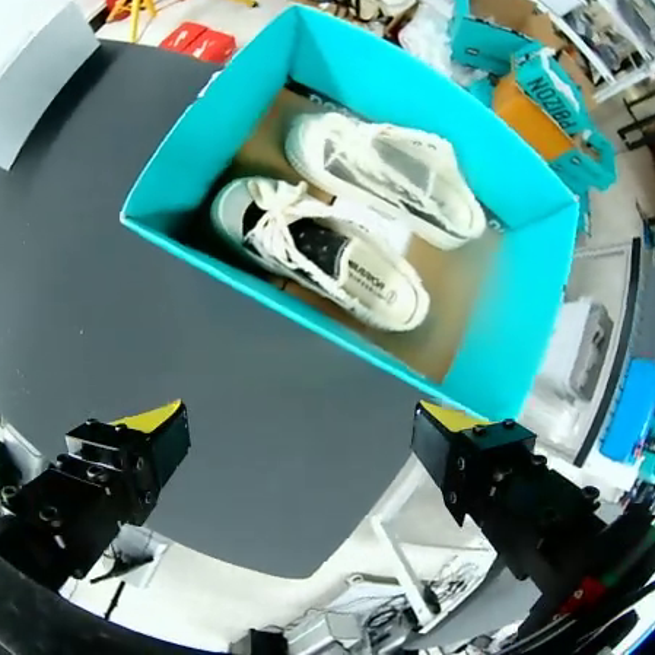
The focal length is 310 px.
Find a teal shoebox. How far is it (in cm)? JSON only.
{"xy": [309, 48], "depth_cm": 26.9}
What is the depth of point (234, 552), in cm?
35.6
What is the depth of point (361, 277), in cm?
33.7
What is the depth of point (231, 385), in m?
0.357
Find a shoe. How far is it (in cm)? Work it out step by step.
Pixel: (291, 232)
Edge pixels: (301, 283), (349, 219)
Size in pixels = √((349 - 301)² + (283 - 219)²) = 80 px
Actual size ≈ 7.7 cm
Distance from the camera = focal length · actual size / size in pixels = 310 · 7.7 / 80 = 29.8 cm
